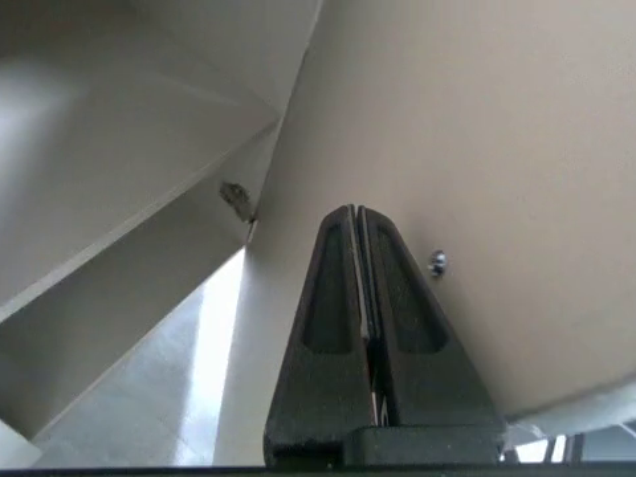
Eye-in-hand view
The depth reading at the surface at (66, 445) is 0.60 m.
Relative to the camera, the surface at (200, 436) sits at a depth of 0.65 m.
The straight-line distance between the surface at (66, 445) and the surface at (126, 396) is 0.10 m.
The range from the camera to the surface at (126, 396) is 0.66 m.
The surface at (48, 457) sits 0.59 m from the camera.
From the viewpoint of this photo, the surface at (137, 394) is 0.67 m away.
